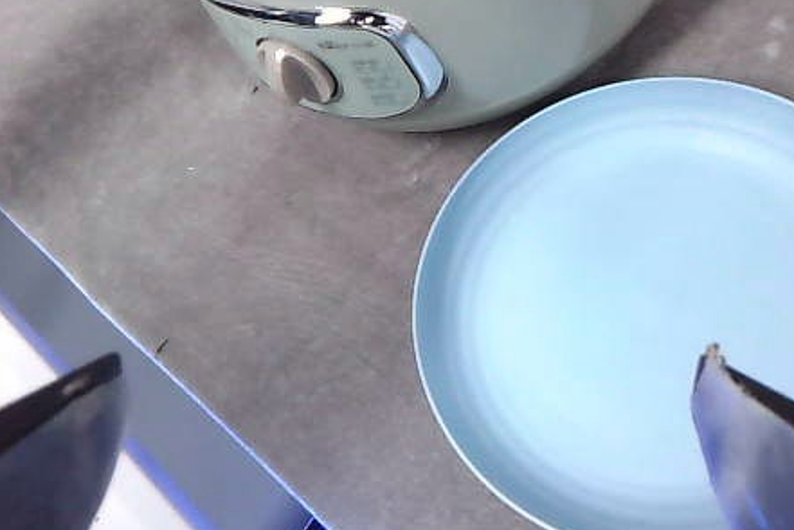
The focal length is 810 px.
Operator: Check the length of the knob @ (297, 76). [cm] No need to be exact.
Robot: It measures roughly 4 centimeters.
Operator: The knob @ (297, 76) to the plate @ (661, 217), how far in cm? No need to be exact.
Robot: Approximately 17 centimeters.
